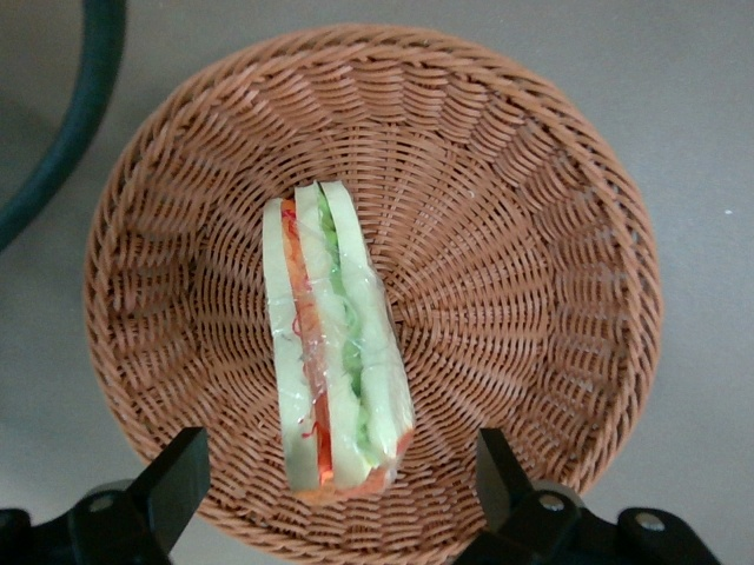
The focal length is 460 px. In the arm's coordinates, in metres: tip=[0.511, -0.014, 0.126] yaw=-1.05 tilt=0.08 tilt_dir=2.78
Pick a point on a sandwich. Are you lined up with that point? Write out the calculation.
Sandwich: at (336, 354)
Where the gripper would land: (348, 425)
Offset right in the image ≈ -0.007 m
Offset up in the image ≈ 0.020 m
Image right, in the arm's axes = (cos(yaw), sin(yaw)) = (cos(-1.05), sin(-1.05)) = (0.498, -0.867)
Image up, in the arm's axes = (-sin(yaw), cos(yaw)) = (0.867, 0.498)
Move = offset right × image right + offset up × image up = -0.007 × (0.498, -0.867) + 0.020 × (0.867, 0.498) = (0.014, 0.016) m
New position = tip + move = (0.511, -0.014) + (0.014, 0.016) = (0.525, 0.002) m
Distance to move = √(0.014² + 0.016²) = 0.021 m
Lined up (within 0.02 m)? 0.021 ≥ 0.02, so no
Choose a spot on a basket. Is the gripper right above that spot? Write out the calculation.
Basket: at (507, 237)
Where the gripper would land: (348, 425)
Offset right in the image ≈ 0.077 m
Offset up in the image ≈ 0.058 m
Image right, in the arm's axes = (cos(yaw), sin(yaw)) = (cos(-1.05), sin(-1.05)) = (0.498, -0.867)
Image up, in the arm's axes = (-sin(yaw), cos(yaw)) = (0.867, 0.498)
Move = offset right × image right + offset up × image up = 0.077 × (0.498, -0.867) + 0.058 × (0.867, 0.498) = (0.089, -0.038) m
New position = tip + move = (0.511, -0.014) + (0.089, -0.038) = (0.600, -0.052) m
Distance to move = √(0.089² + (-0.038)²) = 0.097 m
Lined up (within 0.02 m)? 0.097 ≥ 0.02, so no
